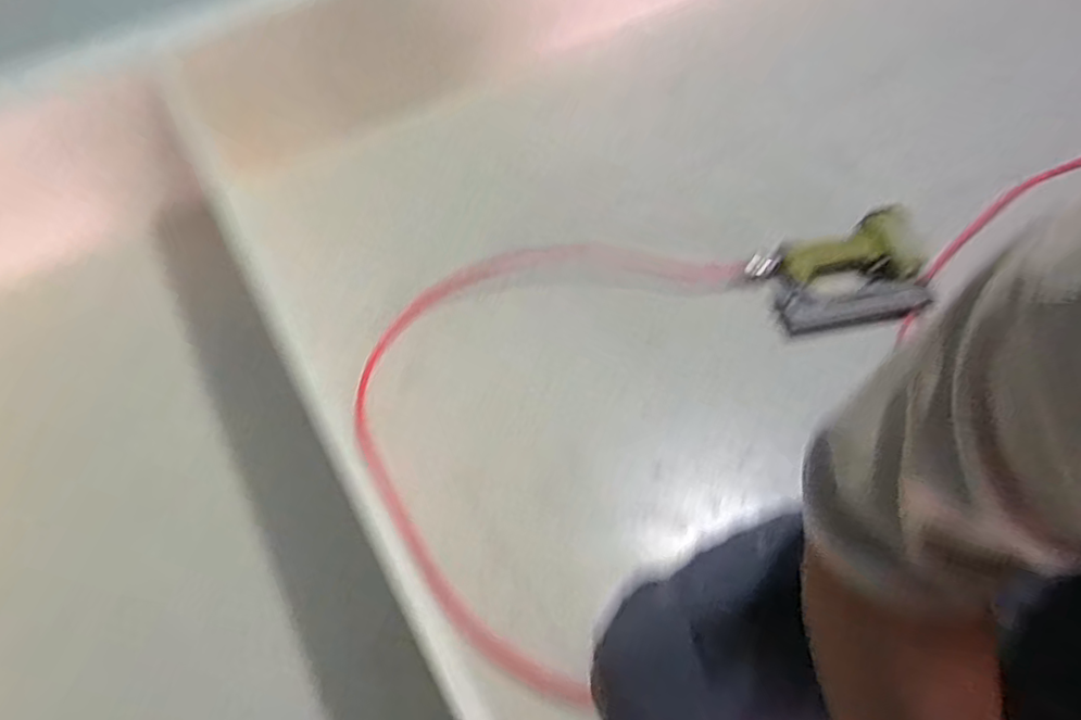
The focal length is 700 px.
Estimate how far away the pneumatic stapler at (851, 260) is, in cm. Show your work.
Opposite edges: (747, 284), (910, 221)
Physical size ≈ 24.8 cm
Size in pixels = √((910 - 747)² + (284 - 221)²) = 175 px
Depth = focal length · physical size / size in pixels = 700 · 24.8 / 175 = 99.2 cm
